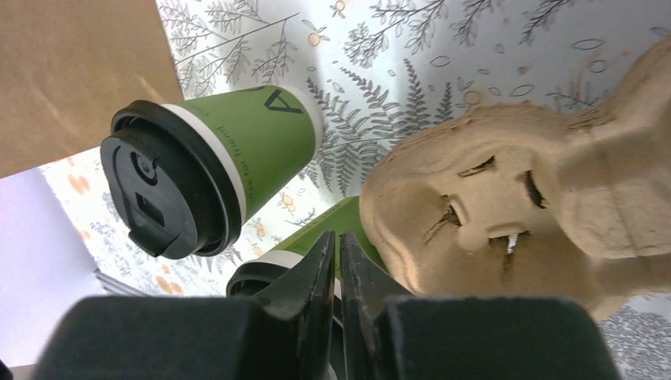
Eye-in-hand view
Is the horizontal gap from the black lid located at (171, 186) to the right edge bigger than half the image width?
yes

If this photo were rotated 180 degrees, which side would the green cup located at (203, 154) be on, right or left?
right

